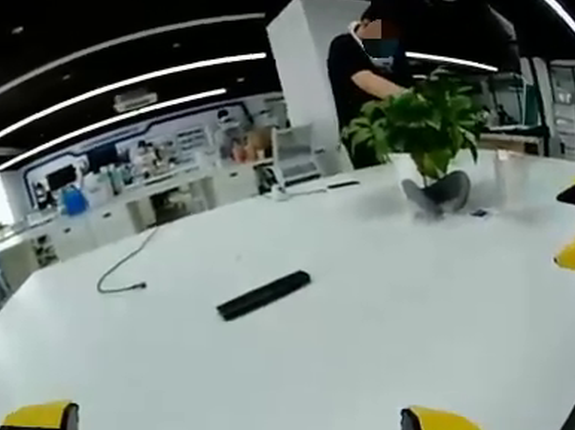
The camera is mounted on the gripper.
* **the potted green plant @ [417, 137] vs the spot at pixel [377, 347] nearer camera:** the spot at pixel [377, 347]
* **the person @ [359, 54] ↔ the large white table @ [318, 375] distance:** 152.0 cm
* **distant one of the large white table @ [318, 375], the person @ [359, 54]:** the person
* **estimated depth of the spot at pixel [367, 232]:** 64.2 cm
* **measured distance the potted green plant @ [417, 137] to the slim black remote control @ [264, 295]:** 51.8 cm
